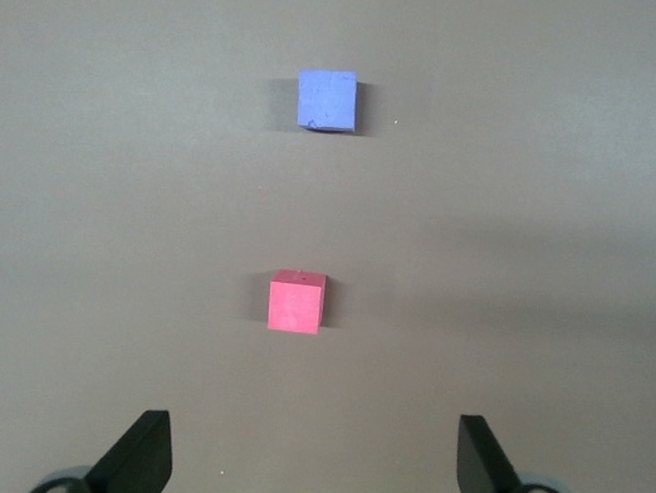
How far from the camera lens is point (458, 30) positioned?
55.9 cm

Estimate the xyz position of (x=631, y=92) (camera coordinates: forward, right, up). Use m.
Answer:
(0.555, 0.354, 0.180)

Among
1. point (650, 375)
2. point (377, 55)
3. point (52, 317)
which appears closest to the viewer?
point (377, 55)

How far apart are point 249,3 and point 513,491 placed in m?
0.59

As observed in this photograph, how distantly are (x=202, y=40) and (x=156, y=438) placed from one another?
1.785ft

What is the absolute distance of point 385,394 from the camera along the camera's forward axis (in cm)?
64.5

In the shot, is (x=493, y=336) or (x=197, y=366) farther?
(x=197, y=366)

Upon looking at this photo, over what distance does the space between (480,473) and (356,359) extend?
1.722ft

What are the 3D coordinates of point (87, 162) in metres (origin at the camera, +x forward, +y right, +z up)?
(0.622, -0.301, 0.105)

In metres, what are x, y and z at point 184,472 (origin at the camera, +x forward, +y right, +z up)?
(0.691, -0.205, -0.322)

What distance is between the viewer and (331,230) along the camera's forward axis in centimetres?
61.3

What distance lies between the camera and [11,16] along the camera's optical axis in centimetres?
59.7

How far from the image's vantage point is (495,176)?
585 mm

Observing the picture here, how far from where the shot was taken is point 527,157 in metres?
0.58

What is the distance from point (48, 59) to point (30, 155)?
0.12 meters

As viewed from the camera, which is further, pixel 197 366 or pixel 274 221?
pixel 197 366

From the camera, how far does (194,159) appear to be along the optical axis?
0.61 m

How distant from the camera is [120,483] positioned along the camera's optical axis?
118 mm

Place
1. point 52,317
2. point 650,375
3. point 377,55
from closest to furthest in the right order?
1. point 377,55
2. point 650,375
3. point 52,317

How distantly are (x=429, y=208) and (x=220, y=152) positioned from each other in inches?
10.45

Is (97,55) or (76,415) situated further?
(76,415)

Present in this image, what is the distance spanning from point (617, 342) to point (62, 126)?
754 millimetres

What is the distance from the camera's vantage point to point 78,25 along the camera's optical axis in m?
0.59
